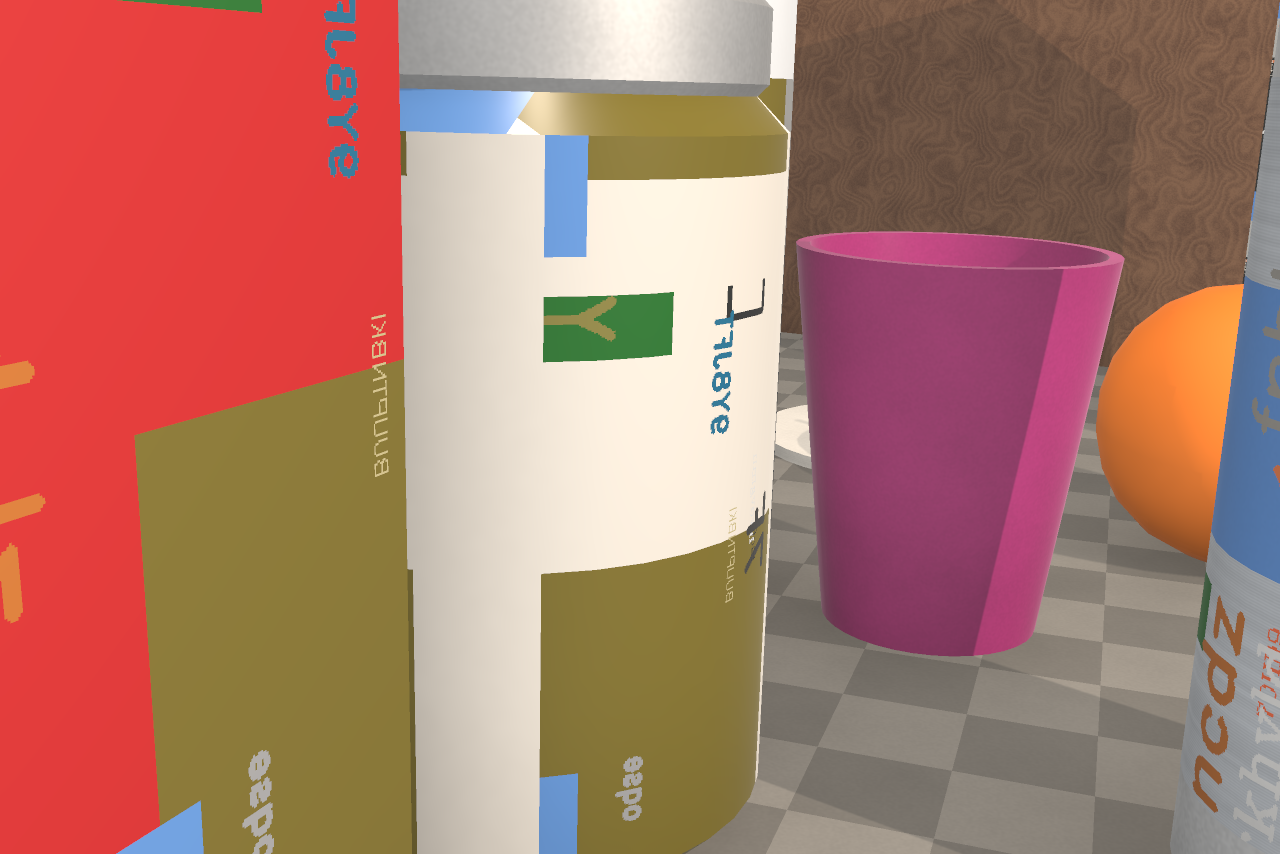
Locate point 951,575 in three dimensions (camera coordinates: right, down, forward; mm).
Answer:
(67, 32, 293)

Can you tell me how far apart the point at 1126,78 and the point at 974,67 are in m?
0.067

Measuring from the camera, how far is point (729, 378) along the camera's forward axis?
19.6 centimetres

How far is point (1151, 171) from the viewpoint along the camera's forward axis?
1.980 feet

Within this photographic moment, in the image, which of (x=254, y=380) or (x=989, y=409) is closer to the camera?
(x=254, y=380)

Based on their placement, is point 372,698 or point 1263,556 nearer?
point 372,698

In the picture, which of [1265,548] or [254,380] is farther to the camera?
[1265,548]

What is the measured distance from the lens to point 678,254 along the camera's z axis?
0.604 feet

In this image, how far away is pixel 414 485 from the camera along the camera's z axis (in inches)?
7.25

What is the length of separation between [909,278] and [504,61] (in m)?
0.124

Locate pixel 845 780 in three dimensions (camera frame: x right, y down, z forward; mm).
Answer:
(37, 63, 245)

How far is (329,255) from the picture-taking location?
13.4 centimetres

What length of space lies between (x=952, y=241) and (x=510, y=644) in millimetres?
189

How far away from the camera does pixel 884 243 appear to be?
33.3 centimetres

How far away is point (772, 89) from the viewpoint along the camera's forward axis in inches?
11.76

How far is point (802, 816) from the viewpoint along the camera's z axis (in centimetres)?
23.2

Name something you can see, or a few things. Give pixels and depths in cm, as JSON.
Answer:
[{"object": "jar", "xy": [587, 416], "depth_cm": 18.3}]

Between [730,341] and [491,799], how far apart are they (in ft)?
0.241
